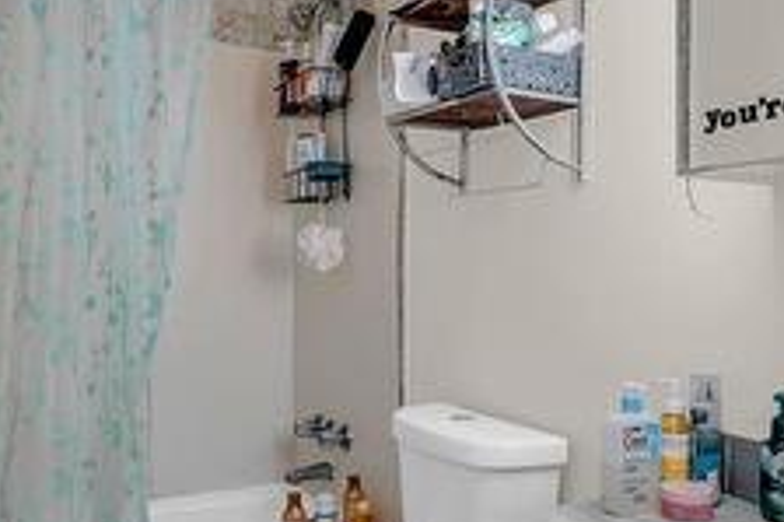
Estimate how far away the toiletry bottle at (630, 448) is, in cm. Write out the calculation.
Endpoints: (634, 383), (629, 515)
Physical size ≈ 20.6 cm
Apparent size = √((634 − 629)² + (515 − 383)²) = 132 px
Focal length ≈ 800 px
Distance from the camera = focal length × physical size / apparent size = 800 × 20.6 / 132 = 124.8 cm
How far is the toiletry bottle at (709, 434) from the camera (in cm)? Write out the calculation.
Endpoints: (715, 374), (715, 492)
Physical size ≈ 18.9 cm
Apparent size = 492 − 374 = 118 px
Distance from the camera = focal length × physical size / apparent size = 800 × 18.9 / 118 = 128.1 cm
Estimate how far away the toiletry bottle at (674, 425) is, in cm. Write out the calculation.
Endpoints: (674, 379), (674, 483)
Physical size ≈ 16.2 cm
Apparent size = 483 − 379 = 104 px
Distance from the camera = focal length × physical size / apparent size = 800 × 16.2 / 104 = 124.6 cm
